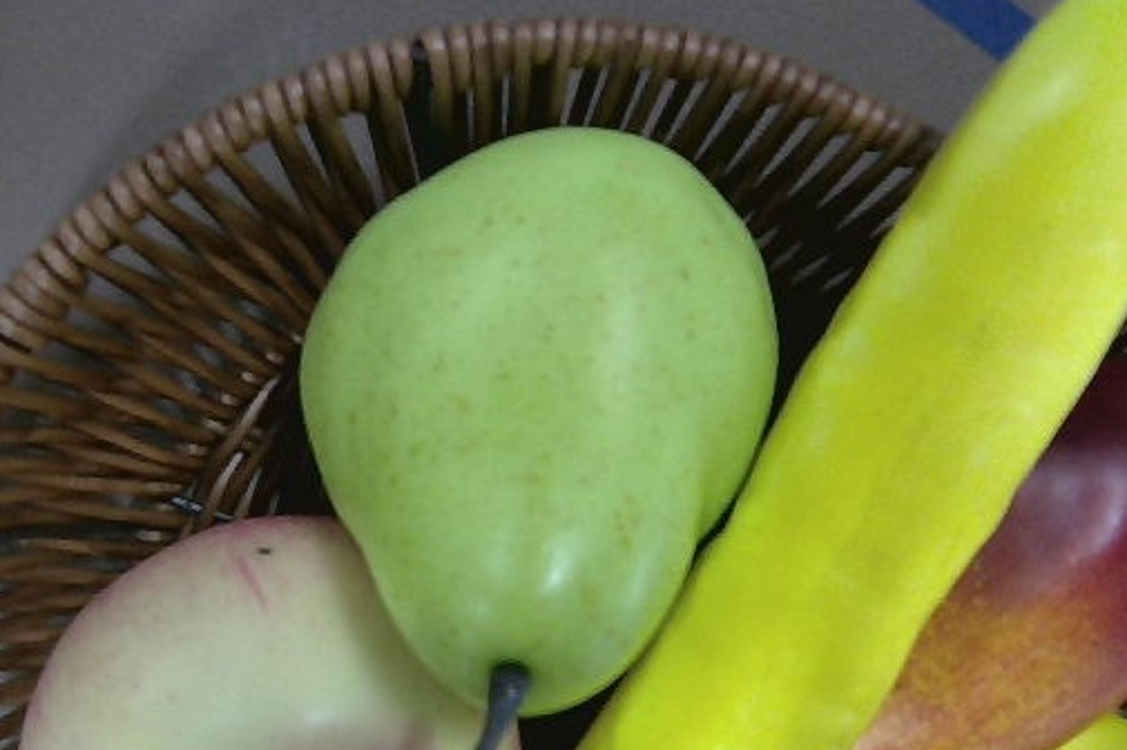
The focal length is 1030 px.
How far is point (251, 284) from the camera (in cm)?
17.7
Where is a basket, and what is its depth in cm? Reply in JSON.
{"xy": [18, 416], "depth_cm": 16.6}
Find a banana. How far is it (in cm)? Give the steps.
Position in the image: (824, 550)
Opposite edges: (772, 433), (971, 556)
Apparent span = sqrt((971 - 772)^2 + (556 - 433)^2) = 234 px
Physical span: about 3.2 cm
Depth = focal length * physical span / apparent span = 1030 * 3.2 / 234 = 14.1 cm
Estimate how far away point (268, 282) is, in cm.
18.1
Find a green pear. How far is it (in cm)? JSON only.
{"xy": [536, 391], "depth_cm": 13.0}
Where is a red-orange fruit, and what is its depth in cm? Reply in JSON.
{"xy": [1072, 592], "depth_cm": 16.9}
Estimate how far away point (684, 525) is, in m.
0.135
